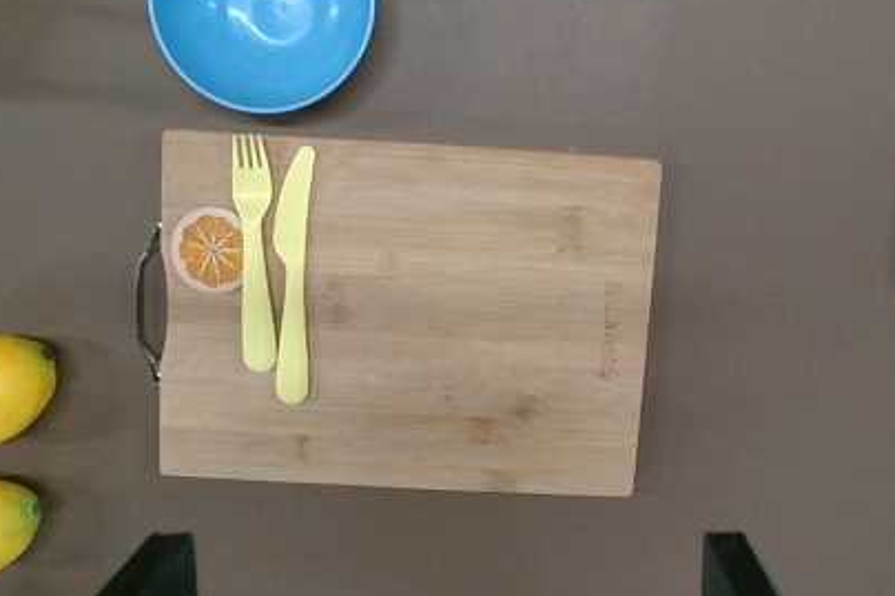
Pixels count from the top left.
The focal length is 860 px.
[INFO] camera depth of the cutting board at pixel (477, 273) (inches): 23
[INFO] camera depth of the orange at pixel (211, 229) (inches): 22
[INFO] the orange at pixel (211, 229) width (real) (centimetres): 5
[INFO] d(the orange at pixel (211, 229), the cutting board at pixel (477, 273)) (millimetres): 179
